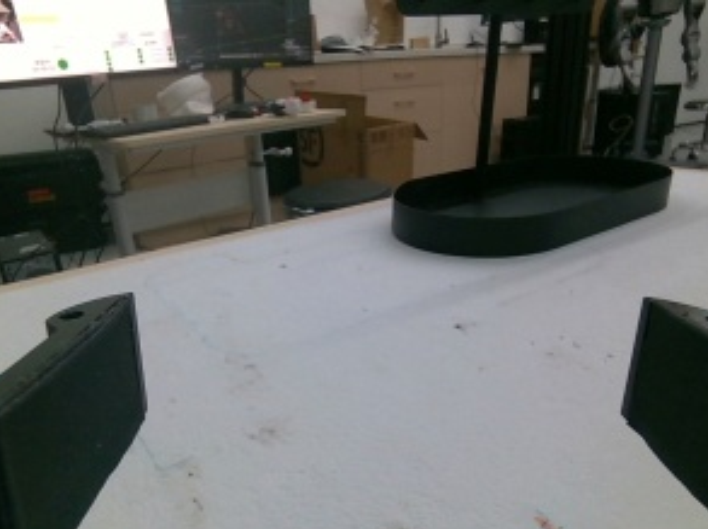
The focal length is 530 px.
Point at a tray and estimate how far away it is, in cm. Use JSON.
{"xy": [496, 230], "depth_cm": 38.7}
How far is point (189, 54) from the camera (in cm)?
167.4
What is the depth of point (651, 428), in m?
0.091
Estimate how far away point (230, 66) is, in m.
1.740
